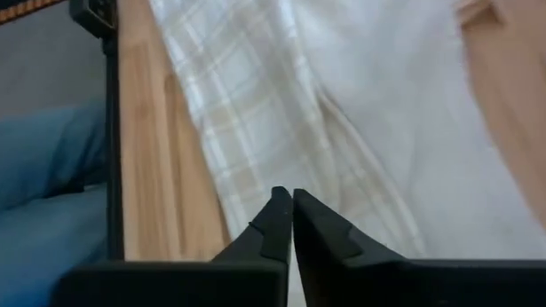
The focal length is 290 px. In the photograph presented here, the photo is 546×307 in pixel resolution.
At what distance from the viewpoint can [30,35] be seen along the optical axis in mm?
1518

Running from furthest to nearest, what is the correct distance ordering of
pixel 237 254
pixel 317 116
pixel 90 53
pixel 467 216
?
pixel 90 53
pixel 317 116
pixel 467 216
pixel 237 254

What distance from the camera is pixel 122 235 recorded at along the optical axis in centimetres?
30.5

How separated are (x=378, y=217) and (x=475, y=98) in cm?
14.0

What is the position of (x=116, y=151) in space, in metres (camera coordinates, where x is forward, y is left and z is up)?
(0.336, 0.183, 0.003)

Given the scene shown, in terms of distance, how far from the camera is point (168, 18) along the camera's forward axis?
0.373 meters

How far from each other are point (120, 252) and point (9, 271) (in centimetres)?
35.1

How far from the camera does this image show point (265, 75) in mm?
316

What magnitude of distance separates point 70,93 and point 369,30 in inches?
59.56

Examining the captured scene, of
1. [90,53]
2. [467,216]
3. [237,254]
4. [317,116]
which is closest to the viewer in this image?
[237,254]

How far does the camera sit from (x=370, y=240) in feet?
0.222

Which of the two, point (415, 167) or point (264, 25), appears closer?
point (415, 167)

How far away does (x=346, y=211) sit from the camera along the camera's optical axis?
0.256 metres

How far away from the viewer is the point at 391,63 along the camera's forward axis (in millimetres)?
279

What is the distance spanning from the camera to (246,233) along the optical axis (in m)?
0.070

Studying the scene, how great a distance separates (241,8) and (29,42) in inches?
69.35

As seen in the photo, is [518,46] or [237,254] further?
[518,46]

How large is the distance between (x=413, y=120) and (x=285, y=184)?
132 mm

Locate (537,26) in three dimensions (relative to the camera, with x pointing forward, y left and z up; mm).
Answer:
(262, -242, 116)

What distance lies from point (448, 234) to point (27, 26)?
6.926 feet

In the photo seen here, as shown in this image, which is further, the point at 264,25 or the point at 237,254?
the point at 264,25

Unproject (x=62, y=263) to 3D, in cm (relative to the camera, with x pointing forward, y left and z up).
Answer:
(50.5, 37.5, -19.5)

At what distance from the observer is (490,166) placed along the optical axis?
239 mm
